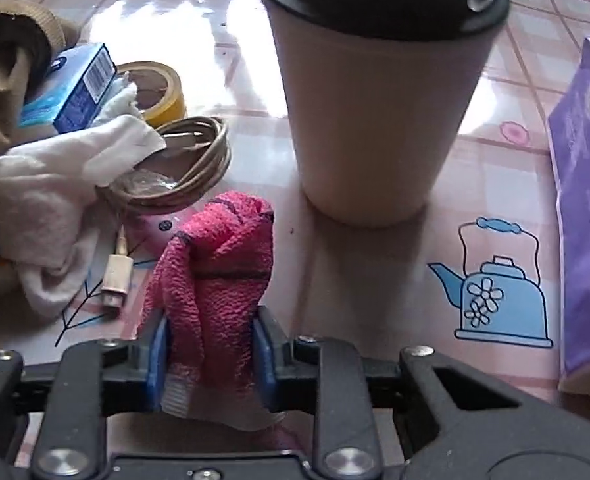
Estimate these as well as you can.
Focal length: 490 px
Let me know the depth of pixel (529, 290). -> 0.198 m
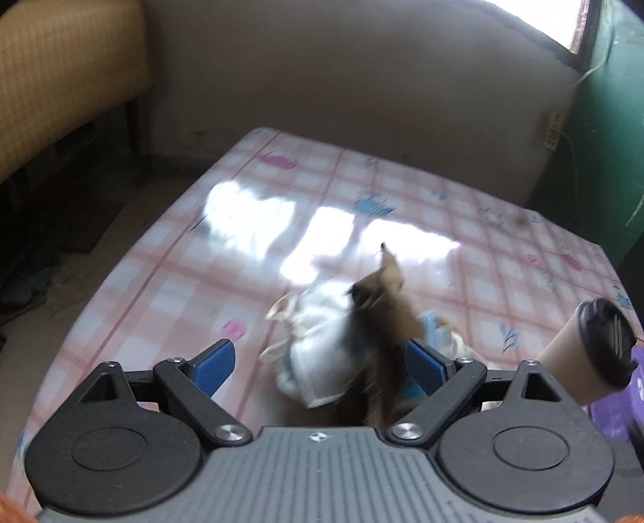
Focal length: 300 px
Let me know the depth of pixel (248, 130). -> 1.009 m
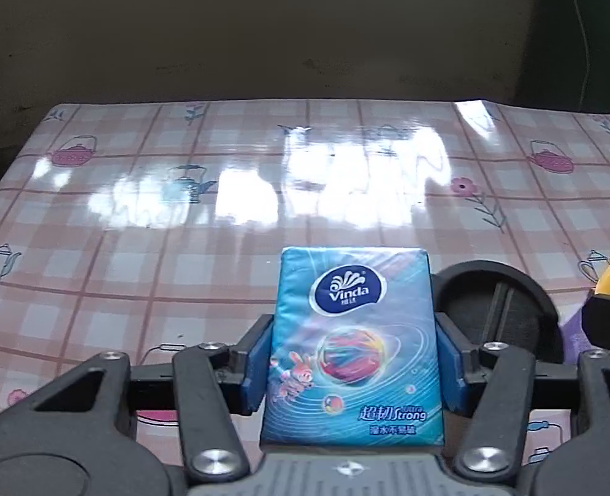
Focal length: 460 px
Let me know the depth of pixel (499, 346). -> 0.104 m
